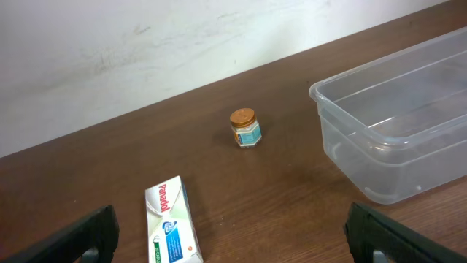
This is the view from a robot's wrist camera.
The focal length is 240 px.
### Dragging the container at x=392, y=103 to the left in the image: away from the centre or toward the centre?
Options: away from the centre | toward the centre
toward the centre

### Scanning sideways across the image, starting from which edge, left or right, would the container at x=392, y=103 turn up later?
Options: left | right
left

